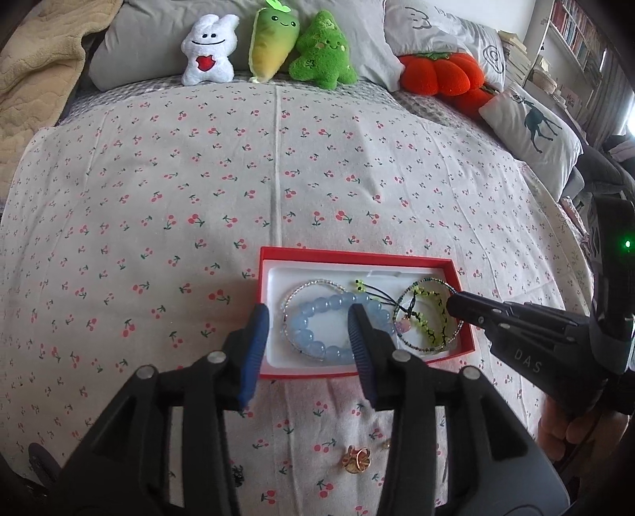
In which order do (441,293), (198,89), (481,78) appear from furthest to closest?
(481,78), (198,89), (441,293)

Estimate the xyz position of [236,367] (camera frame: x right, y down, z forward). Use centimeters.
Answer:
(-2.3, 3.9, 7.1)

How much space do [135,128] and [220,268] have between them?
0.273m

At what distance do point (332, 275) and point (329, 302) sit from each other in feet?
0.084

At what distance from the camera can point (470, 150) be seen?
41.0 centimetres

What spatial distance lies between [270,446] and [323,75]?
0.617 meters

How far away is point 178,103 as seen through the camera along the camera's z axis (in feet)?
0.942

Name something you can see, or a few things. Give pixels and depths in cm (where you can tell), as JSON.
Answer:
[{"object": "red box", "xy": [357, 258], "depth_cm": 19.2}, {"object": "blue bead bracelet", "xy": [333, 332]}]

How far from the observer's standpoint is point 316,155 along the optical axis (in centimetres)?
31.5

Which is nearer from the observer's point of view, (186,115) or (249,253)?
(249,253)

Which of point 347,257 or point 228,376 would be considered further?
point 347,257

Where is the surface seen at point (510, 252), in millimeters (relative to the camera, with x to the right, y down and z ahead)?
(350, 5, 311)

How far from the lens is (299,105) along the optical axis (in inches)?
13.19

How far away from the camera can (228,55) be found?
1.264ft

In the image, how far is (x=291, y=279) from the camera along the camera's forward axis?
186 mm

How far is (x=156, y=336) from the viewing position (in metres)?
0.166

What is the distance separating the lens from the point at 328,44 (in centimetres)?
38.6

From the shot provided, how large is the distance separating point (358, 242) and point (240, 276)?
126 millimetres
